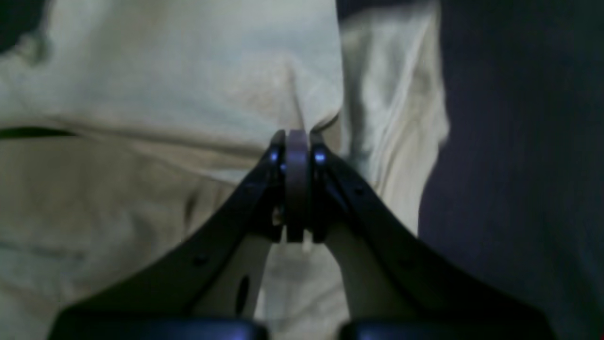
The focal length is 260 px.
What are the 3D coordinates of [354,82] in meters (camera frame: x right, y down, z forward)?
(0.032, -0.054, 0.159)

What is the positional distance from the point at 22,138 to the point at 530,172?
32.3 centimetres

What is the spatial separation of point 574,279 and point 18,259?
0.383m

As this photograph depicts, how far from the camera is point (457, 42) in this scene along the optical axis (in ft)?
0.522

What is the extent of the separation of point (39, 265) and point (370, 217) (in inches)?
8.40

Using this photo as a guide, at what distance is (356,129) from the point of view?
6.28 inches

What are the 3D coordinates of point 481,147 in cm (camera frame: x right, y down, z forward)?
(11.7, -1.5, 16.9)

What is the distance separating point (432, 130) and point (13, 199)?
266 millimetres

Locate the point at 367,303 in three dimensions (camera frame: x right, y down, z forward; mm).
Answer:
(17, 34, 66)

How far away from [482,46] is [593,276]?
0.616 feet

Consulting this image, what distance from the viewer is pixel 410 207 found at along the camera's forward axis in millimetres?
171

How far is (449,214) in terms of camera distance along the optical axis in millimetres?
175

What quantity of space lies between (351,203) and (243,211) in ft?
0.101

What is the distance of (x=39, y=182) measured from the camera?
0.156 metres

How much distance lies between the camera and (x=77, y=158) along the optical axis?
155mm

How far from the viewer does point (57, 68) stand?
14.8 centimetres

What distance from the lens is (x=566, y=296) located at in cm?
18.7

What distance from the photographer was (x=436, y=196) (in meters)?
0.173
